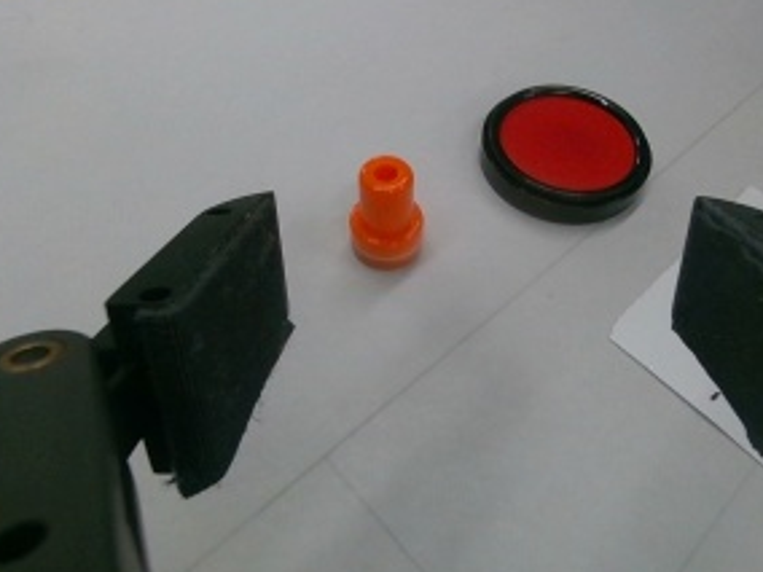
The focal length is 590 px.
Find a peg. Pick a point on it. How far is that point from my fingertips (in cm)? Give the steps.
Where the fingertips would meet: pixel (469, 262), depth ~ 10.8 cm
Peg: pixel (388, 208), depth ~ 18.9 cm
Forward = object depth - fingertip depth = 18.9 - 10.8 = 8.1 cm
Right of the fingertips ~ -2.3 cm
Down from the fingertips ~ -2.1 cm
Straight-line distance = sqrt(forward**2 + right**2 + down**2) = sqrt(8.1**2 + (-2.3)**2 + (-2.1)**2) = 8.7 cm
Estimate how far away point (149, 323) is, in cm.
7.2
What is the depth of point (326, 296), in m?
0.20
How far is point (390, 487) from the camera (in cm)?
16.6
